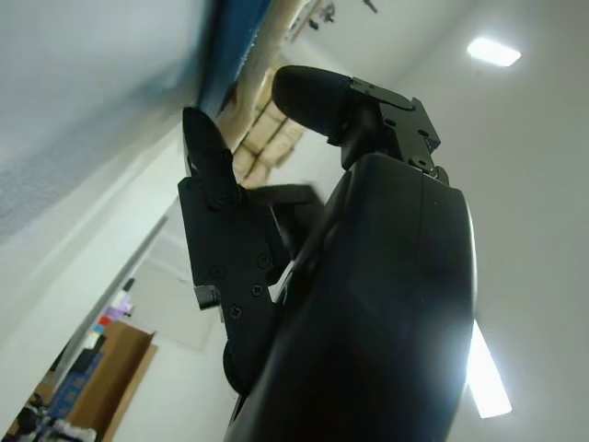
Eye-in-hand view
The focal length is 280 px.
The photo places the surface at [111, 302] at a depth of 1.22m.
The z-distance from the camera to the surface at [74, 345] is 1.13m.
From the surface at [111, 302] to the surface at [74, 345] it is 0.21m.
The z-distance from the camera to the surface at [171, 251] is 3.66m.
